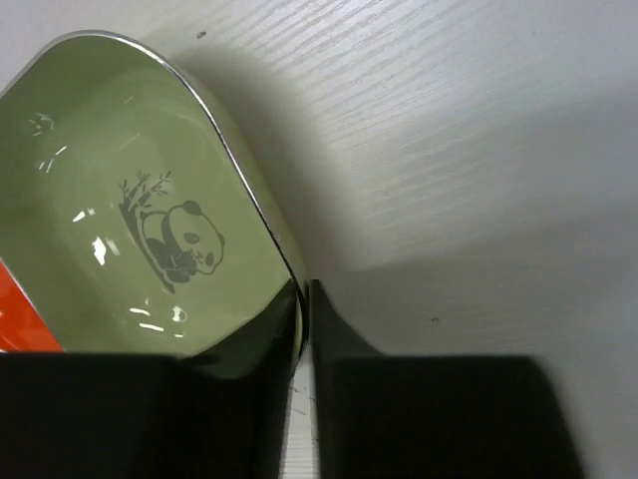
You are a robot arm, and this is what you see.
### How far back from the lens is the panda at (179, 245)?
175mm.

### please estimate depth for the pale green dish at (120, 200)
176mm.

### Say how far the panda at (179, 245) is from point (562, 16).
159mm.

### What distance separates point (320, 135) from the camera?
139mm.

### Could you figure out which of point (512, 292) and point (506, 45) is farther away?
Point (512, 292).

